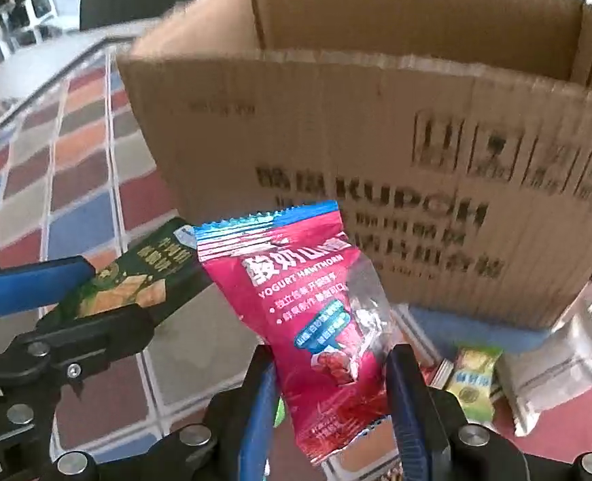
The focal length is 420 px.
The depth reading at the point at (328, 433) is 10.2 centimetres.
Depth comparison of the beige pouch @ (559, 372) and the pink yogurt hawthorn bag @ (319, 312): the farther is the beige pouch.
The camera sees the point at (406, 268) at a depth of 20.4 centimetres.
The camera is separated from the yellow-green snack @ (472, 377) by 18.4 centimetres.
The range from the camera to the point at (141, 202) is 33.3 centimetres.
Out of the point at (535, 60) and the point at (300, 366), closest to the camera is the point at (300, 366).
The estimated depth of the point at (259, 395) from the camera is 8.9 centimetres.
